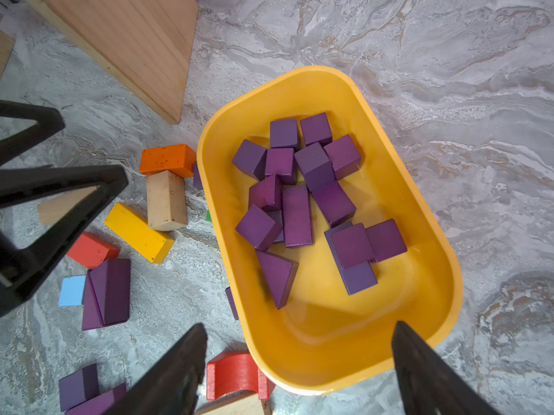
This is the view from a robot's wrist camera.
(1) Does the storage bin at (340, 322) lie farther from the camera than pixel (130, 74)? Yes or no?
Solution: No
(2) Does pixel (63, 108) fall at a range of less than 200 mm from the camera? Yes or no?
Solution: No
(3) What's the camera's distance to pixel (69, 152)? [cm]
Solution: 37.4 cm
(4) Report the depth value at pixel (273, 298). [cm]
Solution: 23.2 cm
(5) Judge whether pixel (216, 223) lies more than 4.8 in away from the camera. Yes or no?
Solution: Yes
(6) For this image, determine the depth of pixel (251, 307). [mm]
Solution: 197 mm
